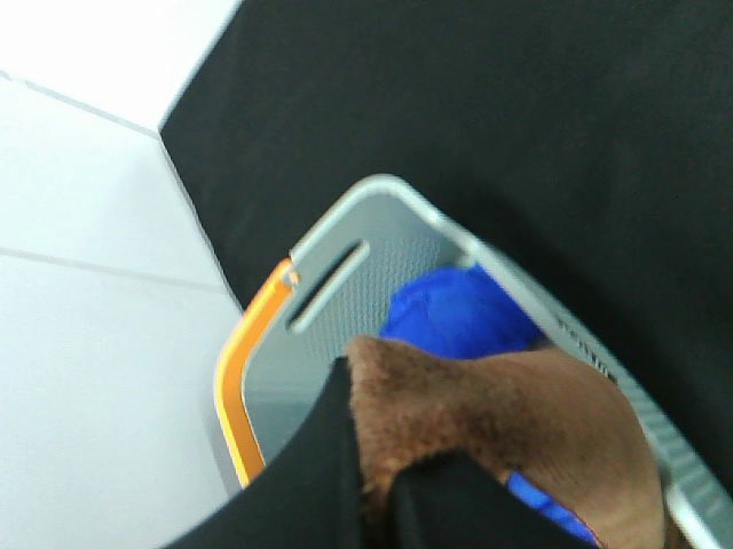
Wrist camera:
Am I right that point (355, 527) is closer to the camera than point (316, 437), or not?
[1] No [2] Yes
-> 2
